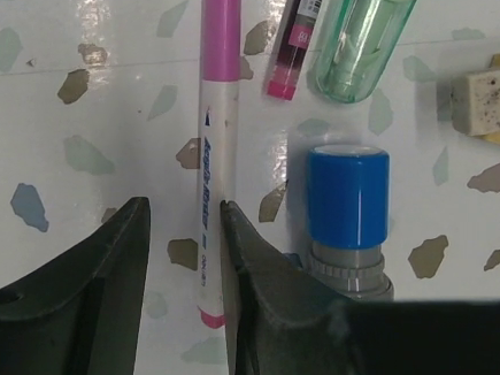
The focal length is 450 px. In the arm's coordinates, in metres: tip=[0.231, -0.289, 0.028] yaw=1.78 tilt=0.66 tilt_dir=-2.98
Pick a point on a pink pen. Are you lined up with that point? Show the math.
Pink pen: at (222, 2)
Going straight down, the gripper lands at: (184, 189)
Offset right in the image ≈ 0.013 m
Offset up in the image ≈ 0.067 m
Image right, in the arm's axes = (cos(yaw), sin(yaw)) = (cos(1.78), sin(1.78)) = (-0.208, 0.978)
Image up, in the arm's axes = (-sin(yaw), cos(yaw)) = (-0.978, -0.208)
Move = offset right * image right + offset up * image up = 0.013 * (-0.208, 0.978) + 0.067 * (-0.978, -0.208) = (-0.068, -0.001) m
Target = tip + move = (0.231, -0.289) + (-0.068, -0.001) = (0.163, -0.290) m
Length of the move = sqrt((-0.068)^2 + (-0.001)^2) = 0.068 m
Lined up (within 0.02 m)? 0.068 >= 0.02, so no
